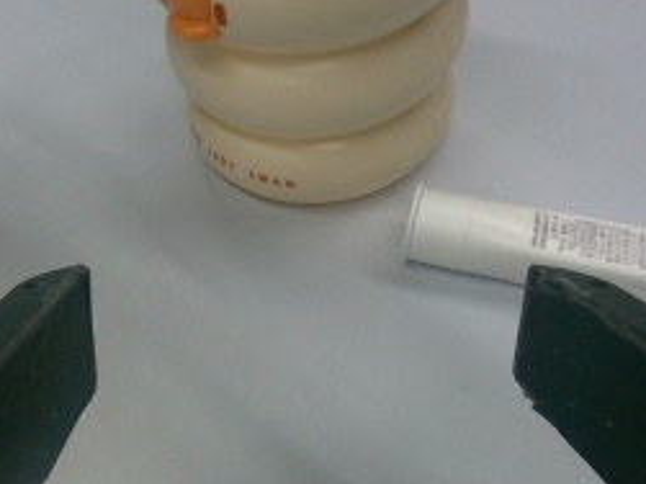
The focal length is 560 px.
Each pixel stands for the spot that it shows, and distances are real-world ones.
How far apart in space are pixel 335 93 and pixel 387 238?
0.059m

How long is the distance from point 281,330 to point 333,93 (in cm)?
7.6

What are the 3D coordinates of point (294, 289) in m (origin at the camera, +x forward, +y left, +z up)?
(0.193, 0.010, -0.016)

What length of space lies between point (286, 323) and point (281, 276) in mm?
19

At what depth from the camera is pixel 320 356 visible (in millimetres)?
177

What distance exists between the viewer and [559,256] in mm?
172

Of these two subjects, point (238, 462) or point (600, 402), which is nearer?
point (600, 402)

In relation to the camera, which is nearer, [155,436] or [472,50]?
[155,436]

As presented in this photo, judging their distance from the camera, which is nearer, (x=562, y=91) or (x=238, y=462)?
(x=238, y=462)

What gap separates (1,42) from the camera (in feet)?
0.973

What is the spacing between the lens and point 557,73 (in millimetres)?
250

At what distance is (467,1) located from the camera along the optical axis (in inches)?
7.27

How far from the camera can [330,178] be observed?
0.633 feet

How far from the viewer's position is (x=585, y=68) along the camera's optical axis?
9.88 inches

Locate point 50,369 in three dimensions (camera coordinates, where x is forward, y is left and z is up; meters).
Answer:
(0.075, 0.039, -0.018)

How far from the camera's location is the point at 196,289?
194 millimetres

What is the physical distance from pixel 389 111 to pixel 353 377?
8.2cm

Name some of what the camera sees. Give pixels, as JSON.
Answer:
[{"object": "small white tube", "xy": [567, 256]}]
